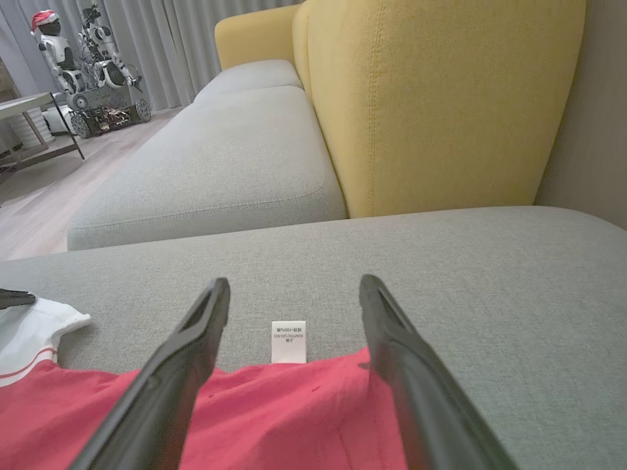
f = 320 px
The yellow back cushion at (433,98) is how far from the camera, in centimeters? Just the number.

45.9

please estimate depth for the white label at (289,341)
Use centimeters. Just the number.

23.4

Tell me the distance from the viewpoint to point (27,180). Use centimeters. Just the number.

198.7

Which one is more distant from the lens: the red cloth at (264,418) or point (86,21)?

point (86,21)

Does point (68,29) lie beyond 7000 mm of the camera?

no

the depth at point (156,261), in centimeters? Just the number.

37.9

